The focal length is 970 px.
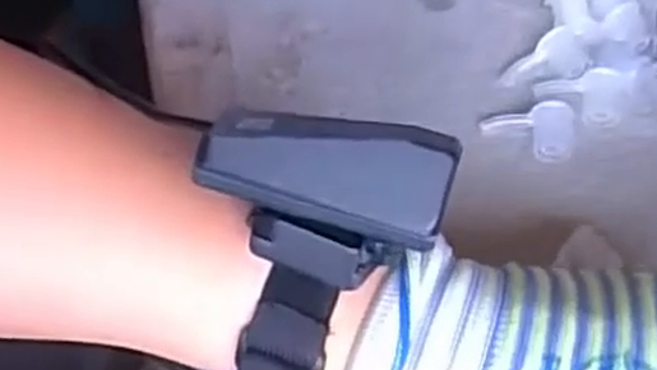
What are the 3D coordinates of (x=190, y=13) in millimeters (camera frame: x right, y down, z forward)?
(-62, -78, 442)

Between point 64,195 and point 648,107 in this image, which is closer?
point 64,195

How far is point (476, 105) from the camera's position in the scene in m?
0.408

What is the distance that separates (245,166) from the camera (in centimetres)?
26.7

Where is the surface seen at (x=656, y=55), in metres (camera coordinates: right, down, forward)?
(0.139, -0.055, 0.400)

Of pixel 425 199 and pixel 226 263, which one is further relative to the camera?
pixel 226 263

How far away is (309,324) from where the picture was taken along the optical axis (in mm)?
283

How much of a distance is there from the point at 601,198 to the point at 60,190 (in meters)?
0.212

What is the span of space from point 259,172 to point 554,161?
16.8 centimetres

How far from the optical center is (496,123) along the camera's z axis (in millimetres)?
397

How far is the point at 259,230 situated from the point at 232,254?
0.79 inches

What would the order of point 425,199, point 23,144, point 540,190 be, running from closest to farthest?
point 425,199, point 23,144, point 540,190

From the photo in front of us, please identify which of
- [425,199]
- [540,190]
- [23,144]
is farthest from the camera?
[540,190]

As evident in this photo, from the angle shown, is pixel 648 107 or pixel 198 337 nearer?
pixel 198 337

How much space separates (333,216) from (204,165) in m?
0.038

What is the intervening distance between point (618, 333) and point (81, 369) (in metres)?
0.419

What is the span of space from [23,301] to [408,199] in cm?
12.5

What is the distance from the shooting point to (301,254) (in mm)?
273

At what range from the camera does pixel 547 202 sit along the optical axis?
392 millimetres

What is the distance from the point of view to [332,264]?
0.889 ft

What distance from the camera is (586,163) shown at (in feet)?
1.287

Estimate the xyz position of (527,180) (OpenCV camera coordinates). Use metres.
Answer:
(0.082, -0.002, 0.395)

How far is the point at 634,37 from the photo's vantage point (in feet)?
1.332
